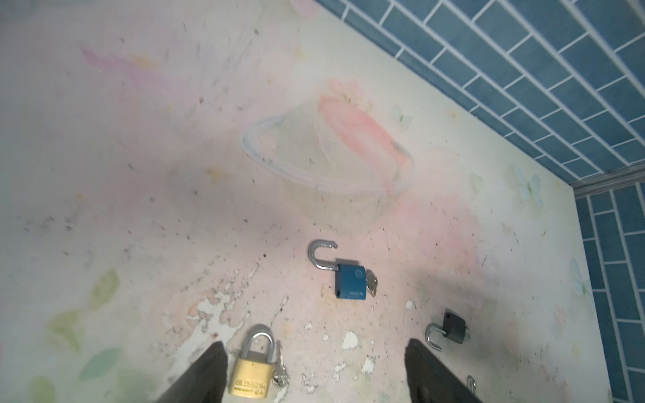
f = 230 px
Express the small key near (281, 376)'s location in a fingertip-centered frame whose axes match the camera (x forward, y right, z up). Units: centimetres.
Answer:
(13.1, -3.2, -9.5)
